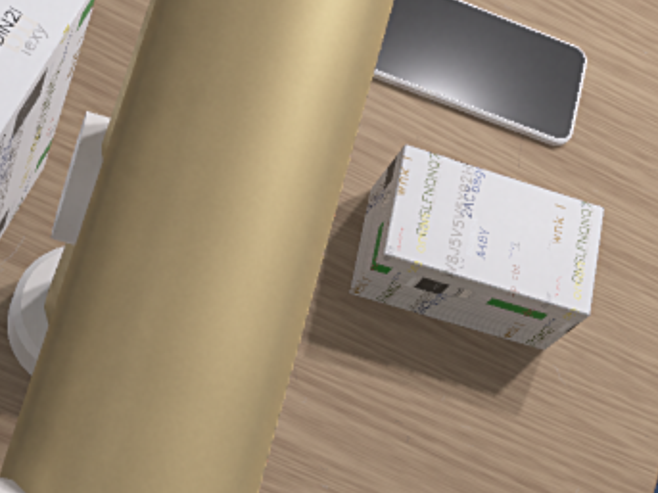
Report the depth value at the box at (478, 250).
36.8 in.
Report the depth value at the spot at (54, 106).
33.3 in.
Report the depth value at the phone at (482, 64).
41.5 in.
